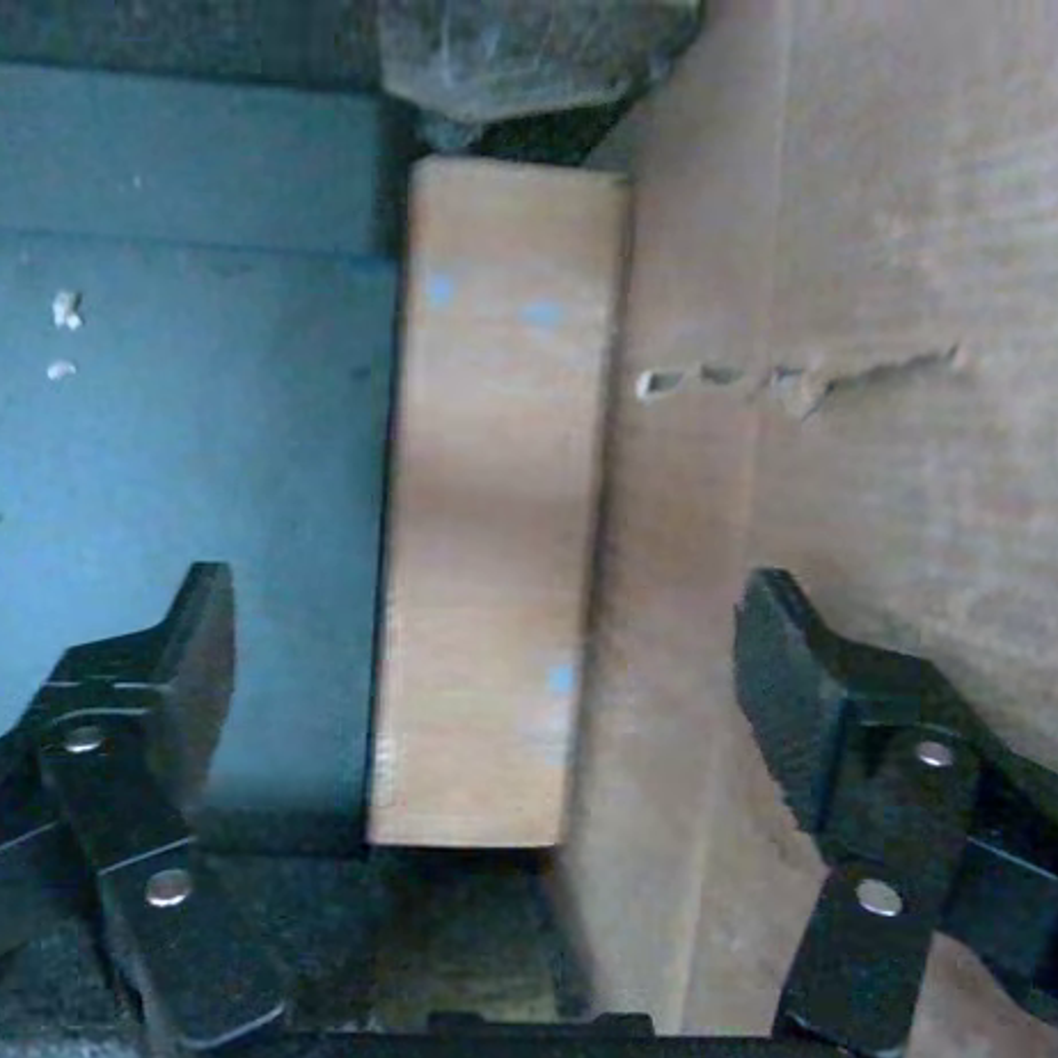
1. Please tell me how long the cardboard box located at x=493, y=527 is.
17.6 centimeters
2. What is the distance between the camera and the cardboard box located at x=493, y=527?
25.4 centimeters
3. How much jaw opening does the cardboard box located at x=493, y=527 require?
5.4 centimeters
